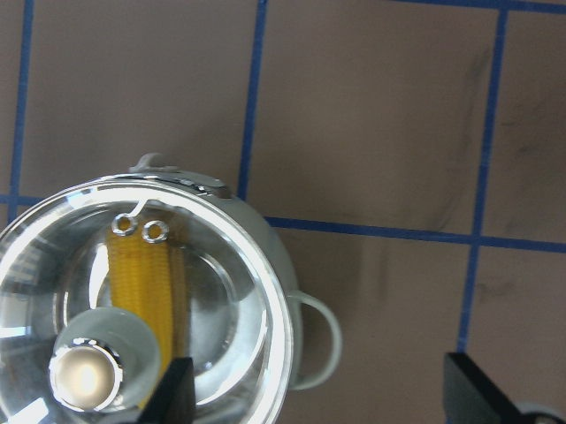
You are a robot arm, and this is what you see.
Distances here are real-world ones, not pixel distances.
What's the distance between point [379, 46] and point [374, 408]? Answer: 35.8 centimeters
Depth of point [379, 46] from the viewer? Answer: 39.4 centimeters
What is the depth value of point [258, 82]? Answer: 40.0 centimeters
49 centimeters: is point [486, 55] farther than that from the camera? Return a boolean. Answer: false
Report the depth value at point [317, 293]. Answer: 40.4 centimeters
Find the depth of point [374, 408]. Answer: 40.8 centimeters
